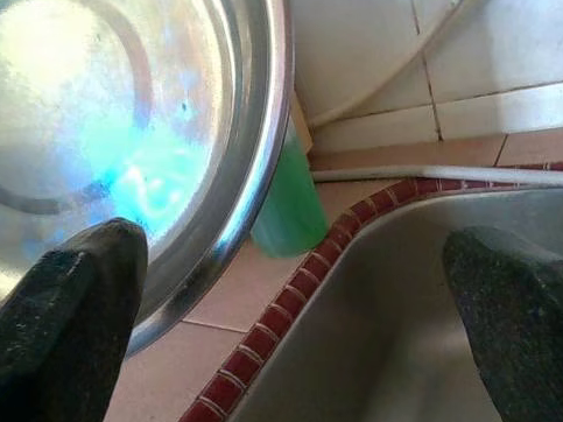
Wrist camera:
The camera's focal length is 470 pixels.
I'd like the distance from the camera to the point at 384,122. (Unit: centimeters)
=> 46.7 cm
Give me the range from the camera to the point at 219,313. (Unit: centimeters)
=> 32.6 cm
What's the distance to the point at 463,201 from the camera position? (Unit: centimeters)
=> 37.3 cm
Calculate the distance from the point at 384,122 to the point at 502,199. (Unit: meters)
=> 0.150 m
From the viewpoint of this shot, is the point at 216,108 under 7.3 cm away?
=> Nope
